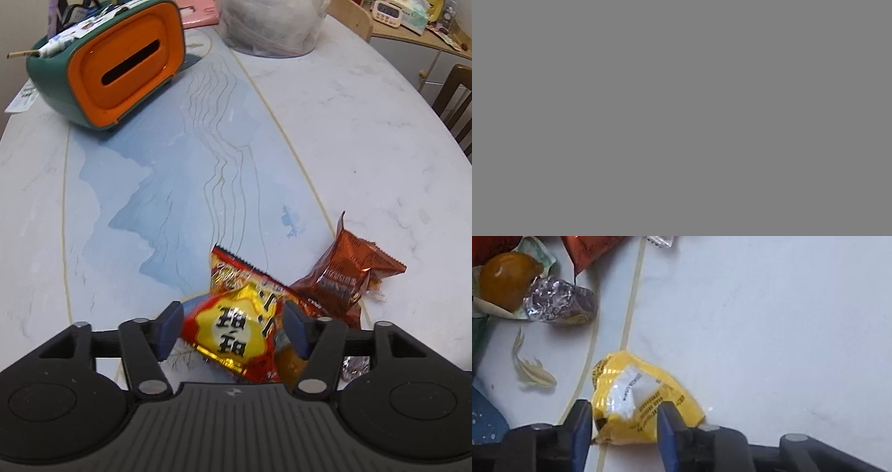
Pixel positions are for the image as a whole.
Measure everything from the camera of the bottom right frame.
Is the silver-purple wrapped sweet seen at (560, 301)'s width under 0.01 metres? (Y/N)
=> N
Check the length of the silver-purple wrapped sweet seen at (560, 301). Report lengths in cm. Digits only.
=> 4.3
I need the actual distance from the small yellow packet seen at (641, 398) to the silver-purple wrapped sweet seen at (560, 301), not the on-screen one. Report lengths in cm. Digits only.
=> 10.5
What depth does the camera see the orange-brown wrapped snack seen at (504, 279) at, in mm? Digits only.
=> 256
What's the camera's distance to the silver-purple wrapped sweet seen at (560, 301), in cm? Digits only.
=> 22.5
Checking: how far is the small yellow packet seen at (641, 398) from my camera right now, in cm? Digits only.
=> 13.6
